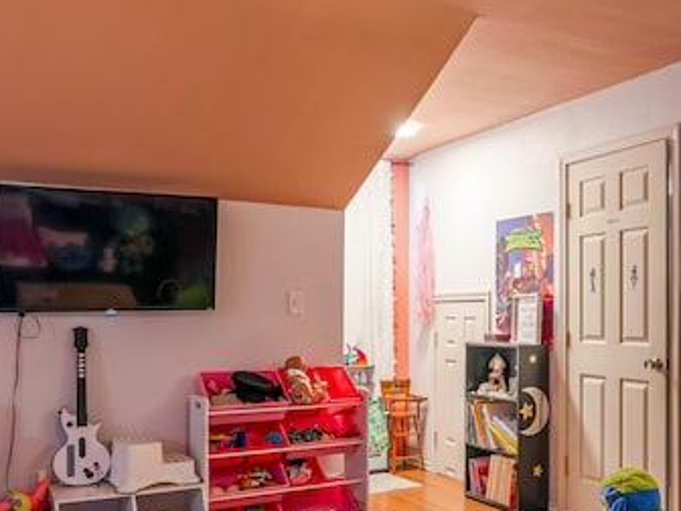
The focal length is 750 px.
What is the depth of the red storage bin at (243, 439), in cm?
389.1
